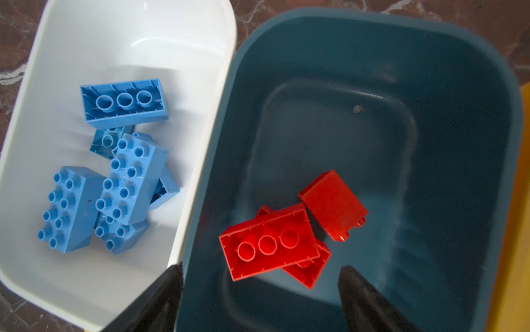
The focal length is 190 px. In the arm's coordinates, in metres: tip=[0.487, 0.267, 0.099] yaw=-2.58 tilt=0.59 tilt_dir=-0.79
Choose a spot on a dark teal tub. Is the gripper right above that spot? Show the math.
Dark teal tub: pixel (385, 99)
Going straight down, the gripper lands at: (267, 251)
Offset right in the picture ~ 0.099 m
Offset up in the picture ~ 0.112 m
Picture right, in the arm's axes = (cos(yaw), sin(yaw)) = (cos(-2.58), sin(-2.58)) = (-0.846, -0.533)
Picture up, in the arm's axes = (-sin(yaw), cos(yaw)) = (0.533, -0.846)
Move = offset right * picture right + offset up * picture up = 0.099 * (-0.846, -0.533) + 0.112 * (0.533, -0.846) = (-0.024, -0.148) m
Target = tip + move = (0.487, 0.267) + (-0.024, -0.148) = (0.463, 0.119) m
Length of the move = sqrt((-0.024)**2 + (-0.148)**2) = 0.150 m
Lined up (within 0.02 m)? 0.150 >= 0.02, so no
